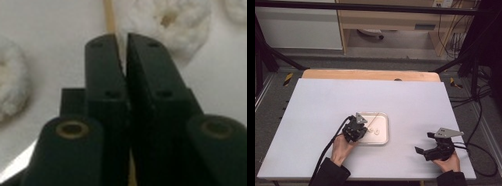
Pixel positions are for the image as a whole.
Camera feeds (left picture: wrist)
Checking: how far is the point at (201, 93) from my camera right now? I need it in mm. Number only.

117

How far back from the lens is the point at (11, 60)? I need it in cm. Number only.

10.5

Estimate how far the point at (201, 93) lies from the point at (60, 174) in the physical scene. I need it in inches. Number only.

2.6

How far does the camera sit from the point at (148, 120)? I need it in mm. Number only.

76

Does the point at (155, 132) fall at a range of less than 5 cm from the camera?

no

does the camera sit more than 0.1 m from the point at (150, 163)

no

